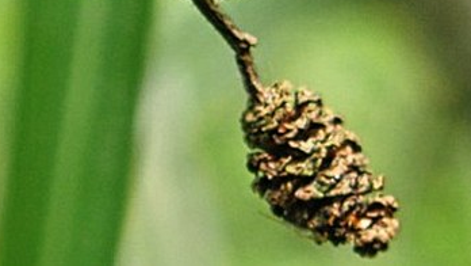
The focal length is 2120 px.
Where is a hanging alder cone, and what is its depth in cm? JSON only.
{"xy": [316, 171], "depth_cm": 20.9}
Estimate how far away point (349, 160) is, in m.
0.212
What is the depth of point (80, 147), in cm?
26.9
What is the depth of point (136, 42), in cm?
27.2
